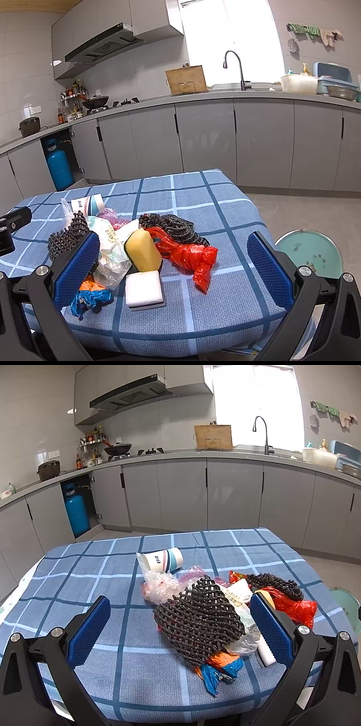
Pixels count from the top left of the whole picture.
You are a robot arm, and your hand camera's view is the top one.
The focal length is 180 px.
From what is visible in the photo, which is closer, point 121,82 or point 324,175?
point 324,175

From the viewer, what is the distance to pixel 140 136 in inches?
58.36

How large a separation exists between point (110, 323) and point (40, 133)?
6.023ft

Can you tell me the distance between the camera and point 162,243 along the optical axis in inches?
11.59

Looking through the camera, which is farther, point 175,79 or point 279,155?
point 175,79

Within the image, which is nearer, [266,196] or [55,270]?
[55,270]

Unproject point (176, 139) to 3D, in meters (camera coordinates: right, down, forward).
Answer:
(-0.025, -0.312, 1.383)

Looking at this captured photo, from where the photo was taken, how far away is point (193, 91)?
1563 millimetres

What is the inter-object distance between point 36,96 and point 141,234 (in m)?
2.51

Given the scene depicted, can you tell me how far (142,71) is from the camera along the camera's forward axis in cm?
176.1

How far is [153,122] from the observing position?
54.61 inches

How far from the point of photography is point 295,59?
117.1 cm

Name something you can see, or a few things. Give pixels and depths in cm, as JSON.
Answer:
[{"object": "yellow sponge", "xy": [143, 250], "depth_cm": 25.9}, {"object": "red plastic bag", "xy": [193, 256], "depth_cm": 25.6}, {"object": "white sponge block", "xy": [144, 289], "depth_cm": 22.6}, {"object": "round teal stool", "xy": [311, 253], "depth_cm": 41.6}]

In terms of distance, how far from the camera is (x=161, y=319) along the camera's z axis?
7.89 inches

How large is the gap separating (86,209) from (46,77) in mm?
2471

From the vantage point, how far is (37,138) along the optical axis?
133.4cm

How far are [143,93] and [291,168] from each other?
1.69m

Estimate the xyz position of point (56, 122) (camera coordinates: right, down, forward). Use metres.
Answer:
(-1.678, -0.801, 1.981)
